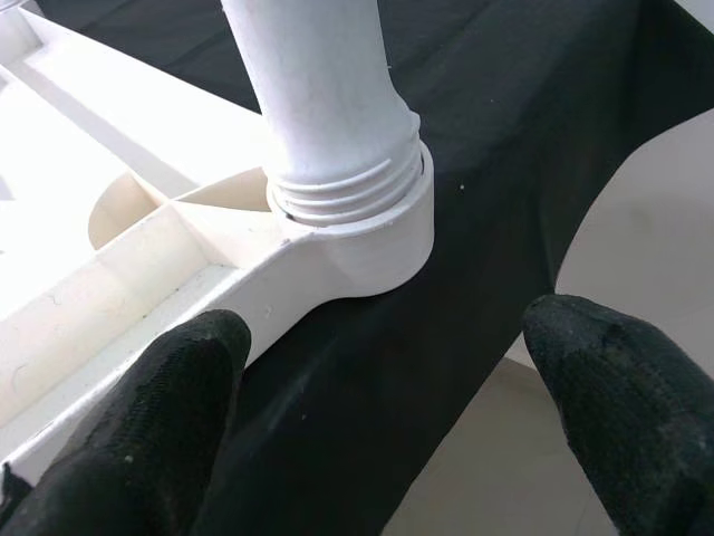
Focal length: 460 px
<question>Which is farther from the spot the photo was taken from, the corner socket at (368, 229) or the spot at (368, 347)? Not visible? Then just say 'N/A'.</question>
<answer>the spot at (368, 347)</answer>
